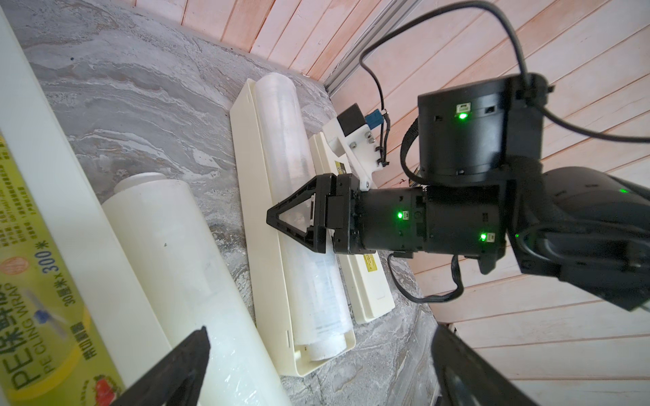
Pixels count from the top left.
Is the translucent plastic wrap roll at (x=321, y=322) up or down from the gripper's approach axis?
down
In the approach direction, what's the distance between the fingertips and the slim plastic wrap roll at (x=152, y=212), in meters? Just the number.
0.086
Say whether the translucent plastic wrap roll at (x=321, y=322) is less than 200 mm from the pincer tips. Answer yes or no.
yes
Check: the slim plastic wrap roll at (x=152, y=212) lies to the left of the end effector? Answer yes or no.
yes
